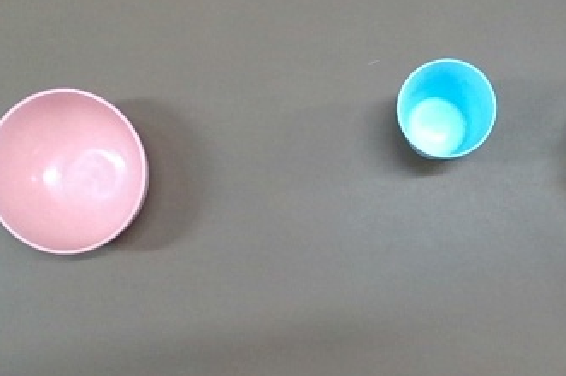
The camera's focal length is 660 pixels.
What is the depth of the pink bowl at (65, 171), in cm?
54.7
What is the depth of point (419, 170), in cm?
59.1
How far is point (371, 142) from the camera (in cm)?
59.1
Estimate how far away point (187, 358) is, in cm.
59.4
